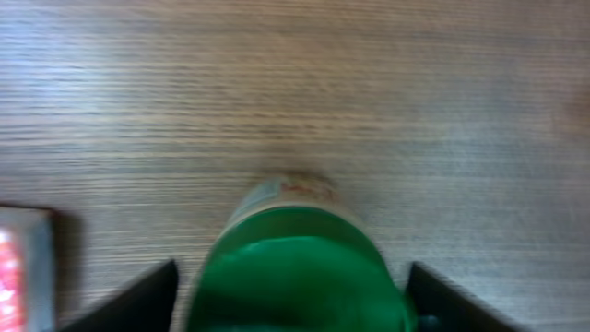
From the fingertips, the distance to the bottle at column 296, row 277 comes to 1.7 centimeters.
